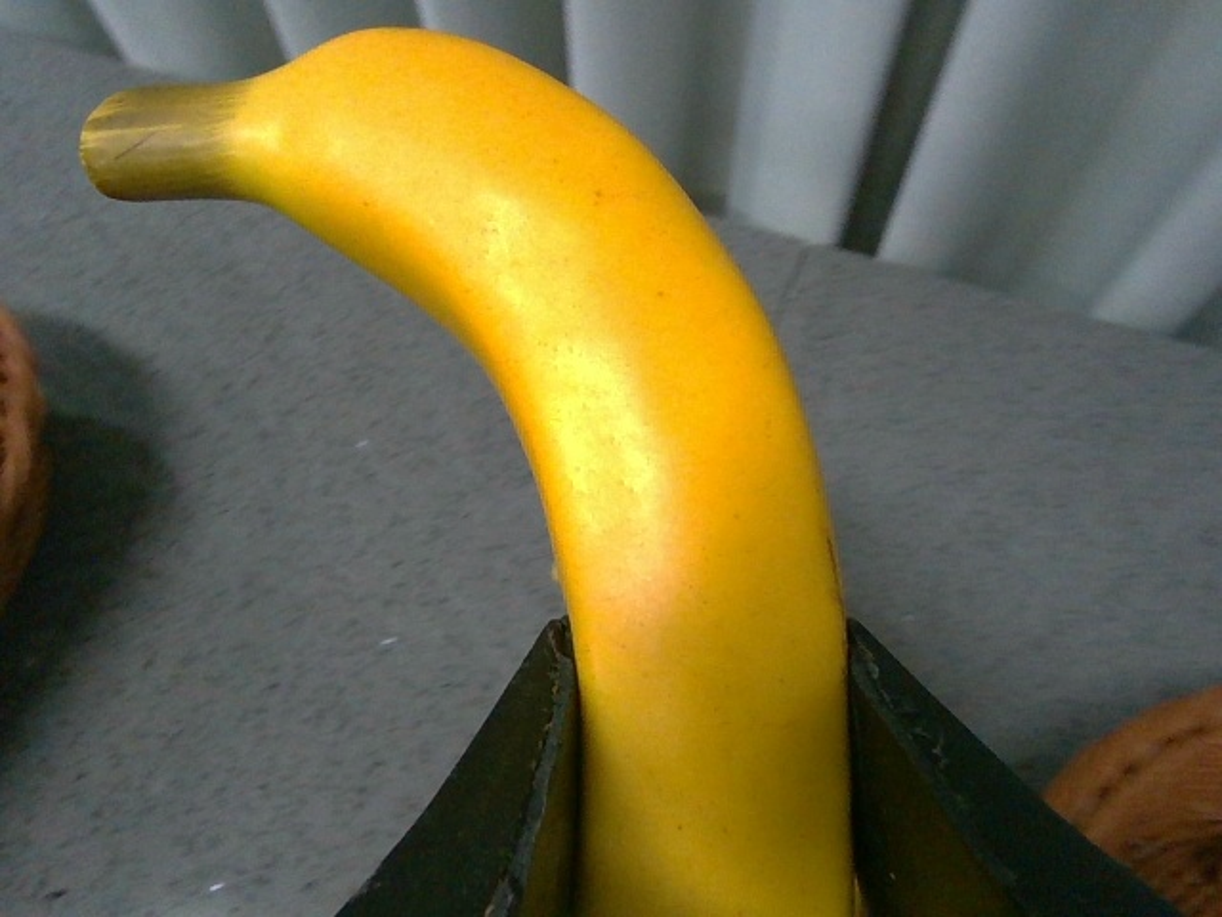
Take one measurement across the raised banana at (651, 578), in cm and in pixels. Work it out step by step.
Actual span ≈ 12.0 cm
Opposite edges: (302, 56), (851, 877)
Apparent span = sqrt((851 - 302)^2 + (877 - 56)^2) = 988 px
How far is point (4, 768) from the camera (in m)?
0.276
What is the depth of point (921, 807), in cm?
7.0
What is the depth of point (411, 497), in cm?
32.6
